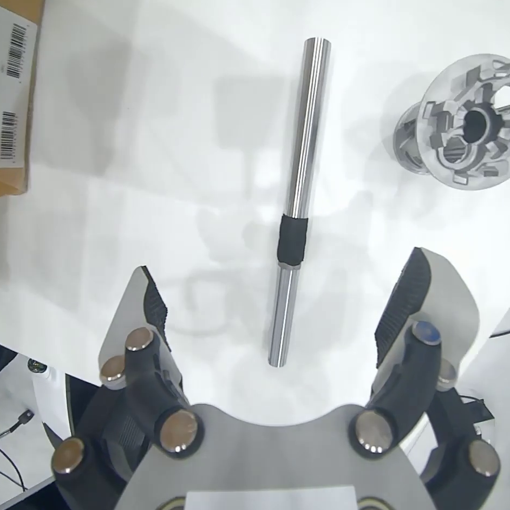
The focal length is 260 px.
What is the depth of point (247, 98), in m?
0.172
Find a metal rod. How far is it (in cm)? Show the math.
Location: (301, 172)
Edges: (276, 367), (317, 38)
Apparent span = sqrt((317 - 276)**2 + (367 - 38)**2) = 332 px
True span ~ 23.0 cm
Depth = focal length * true span / apparent span = 260 * 23.0 / 332 = 18.0 cm
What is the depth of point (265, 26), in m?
0.160
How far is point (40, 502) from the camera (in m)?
0.388
